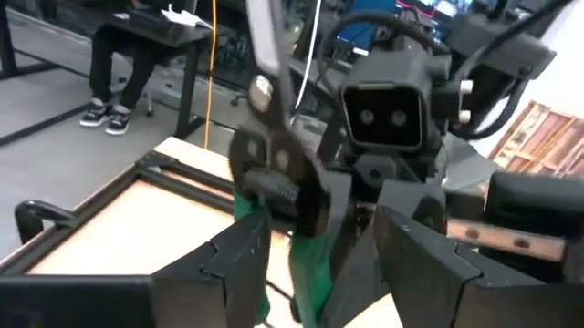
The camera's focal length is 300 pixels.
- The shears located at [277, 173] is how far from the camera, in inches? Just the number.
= 4.0
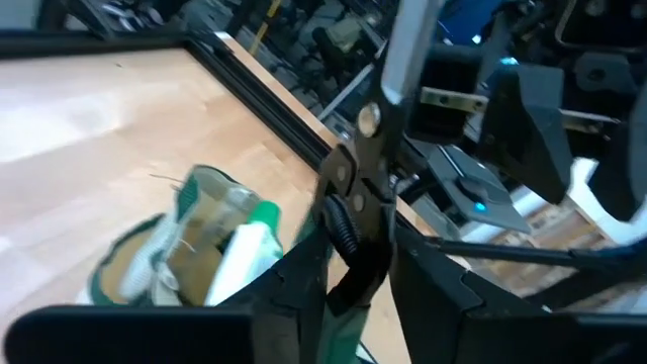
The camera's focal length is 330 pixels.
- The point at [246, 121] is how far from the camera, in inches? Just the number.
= 19.9
